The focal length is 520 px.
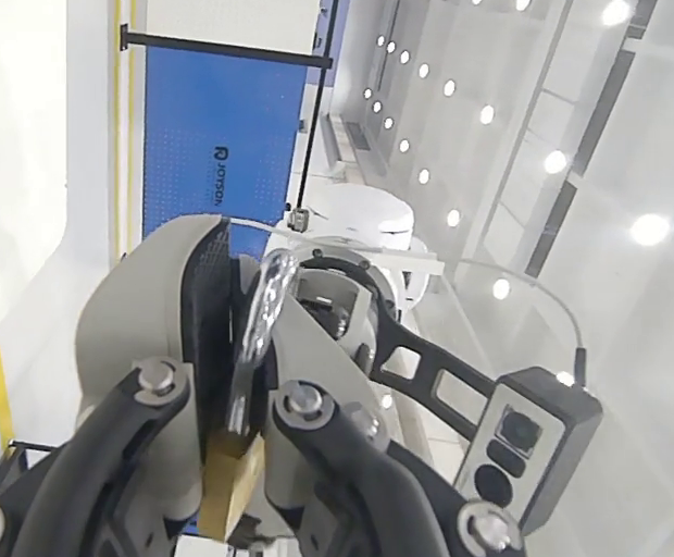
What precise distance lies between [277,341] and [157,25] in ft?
9.81

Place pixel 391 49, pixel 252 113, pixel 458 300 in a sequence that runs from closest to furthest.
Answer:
pixel 252 113 < pixel 458 300 < pixel 391 49

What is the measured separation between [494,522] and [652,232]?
5894 mm

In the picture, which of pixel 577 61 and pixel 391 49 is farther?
pixel 391 49

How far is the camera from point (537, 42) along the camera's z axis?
653.1 cm

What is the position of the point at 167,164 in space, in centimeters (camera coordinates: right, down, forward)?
(-101.9, -69.6, 304.8)

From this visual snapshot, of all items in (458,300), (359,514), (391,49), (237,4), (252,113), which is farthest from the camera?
(391,49)

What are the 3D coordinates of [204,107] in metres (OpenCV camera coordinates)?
(-0.744, -0.981, 2.883)

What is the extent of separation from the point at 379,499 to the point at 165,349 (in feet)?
0.17

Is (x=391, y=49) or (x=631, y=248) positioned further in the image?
(x=391, y=49)

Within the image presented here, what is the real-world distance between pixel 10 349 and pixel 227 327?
2.26m

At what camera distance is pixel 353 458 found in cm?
8.4

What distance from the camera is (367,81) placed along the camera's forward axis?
333.24 inches

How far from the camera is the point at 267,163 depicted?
10.153 ft

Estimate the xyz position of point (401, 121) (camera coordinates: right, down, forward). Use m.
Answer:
(0.995, -2.448, 8.379)

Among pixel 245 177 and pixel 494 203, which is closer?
pixel 245 177

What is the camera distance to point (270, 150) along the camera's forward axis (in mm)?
3050

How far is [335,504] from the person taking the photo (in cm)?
8.3

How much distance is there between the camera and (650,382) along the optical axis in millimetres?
5141

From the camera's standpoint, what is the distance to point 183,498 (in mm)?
96

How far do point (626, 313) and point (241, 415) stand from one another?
5.97 metres

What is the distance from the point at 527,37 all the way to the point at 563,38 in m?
0.56

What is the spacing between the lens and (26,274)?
0.50 meters
